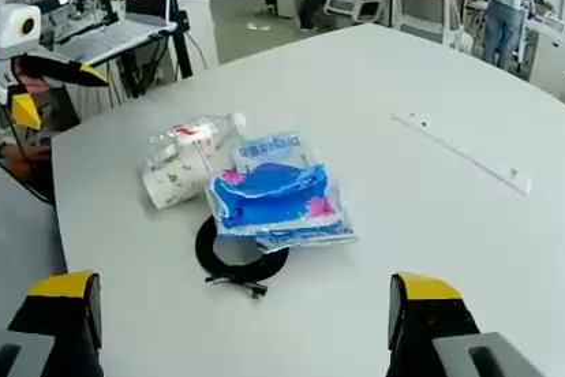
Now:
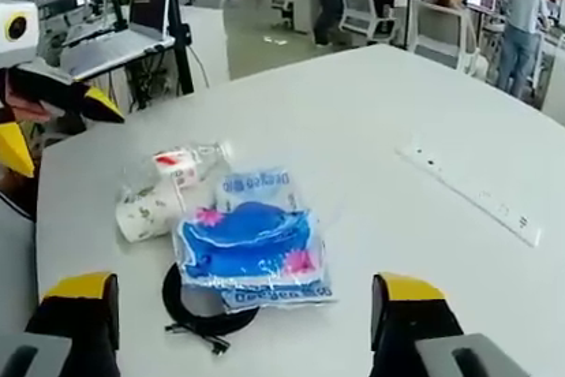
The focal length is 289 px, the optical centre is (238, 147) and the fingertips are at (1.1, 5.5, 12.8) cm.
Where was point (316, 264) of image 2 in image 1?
[336, 208]
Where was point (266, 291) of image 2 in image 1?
[295, 234]
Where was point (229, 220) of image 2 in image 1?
[251, 179]
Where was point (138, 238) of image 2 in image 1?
[166, 204]
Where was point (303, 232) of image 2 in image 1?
[321, 181]
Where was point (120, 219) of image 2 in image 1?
[149, 185]
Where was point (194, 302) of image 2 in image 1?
[228, 253]
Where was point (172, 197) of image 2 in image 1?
[198, 161]
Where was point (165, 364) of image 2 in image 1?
[206, 314]
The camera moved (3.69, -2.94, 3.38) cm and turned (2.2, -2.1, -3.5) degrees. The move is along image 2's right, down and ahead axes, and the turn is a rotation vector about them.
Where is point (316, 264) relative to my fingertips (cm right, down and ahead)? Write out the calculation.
Same point in image 1: (336, 208)
Lens distortion: too large to triangulate
Depth by eye ~ 25.5 cm
Right of the camera ~ 7.5 cm
Down from the camera ~ 11.2 cm
Offset = (right, down, depth) - fingertips = (7.5, 11.2, 25.5) - (1.1, 5.5, 12.8) = (6.4, 5.7, 12.7) cm
Between the fingers? no
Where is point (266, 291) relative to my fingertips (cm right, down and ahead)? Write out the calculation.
Same point in image 1: (295, 234)
Lens distortion: too large to triangulate
Depth by eye ~ 23.1 cm
Right of the camera ~ 2.5 cm
Down from the camera ~ 12.7 cm
Offset = (right, down, depth) - fingertips = (2.5, 12.7, 23.1) - (1.1, 5.5, 12.8) = (1.4, 7.2, 10.3) cm
Between the fingers? no
